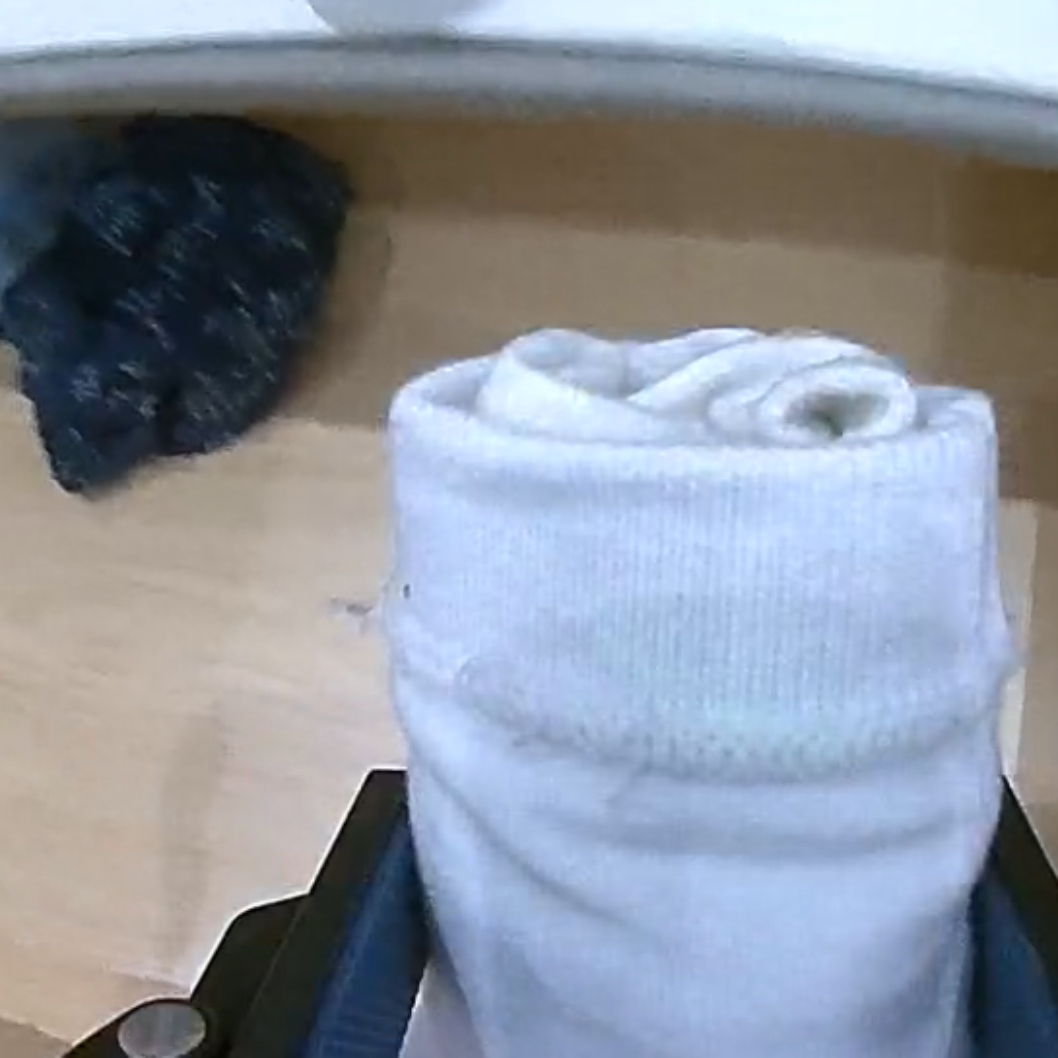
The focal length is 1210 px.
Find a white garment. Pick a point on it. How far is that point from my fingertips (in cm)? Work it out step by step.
Where the fingertips would meet: at (678, 818), depth ≈ 12.9 cm
White garment: at (692, 616), depth ≈ 9.1 cm
Ahead = object depth - fingertip depth = 9.1 - 12.9 = -3.8 cm
Right of the fingertips ≈ 0.1 cm
Down from the fingertips ≈ -2.7 cm
Straight-line distance = √(ahead² + right² + down²) = √((-3.8)² + 0.1² + (-2.7)²) = 4.7 cm
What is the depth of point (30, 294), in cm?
26.8
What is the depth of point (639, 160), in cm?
29.2
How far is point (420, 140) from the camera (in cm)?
30.0
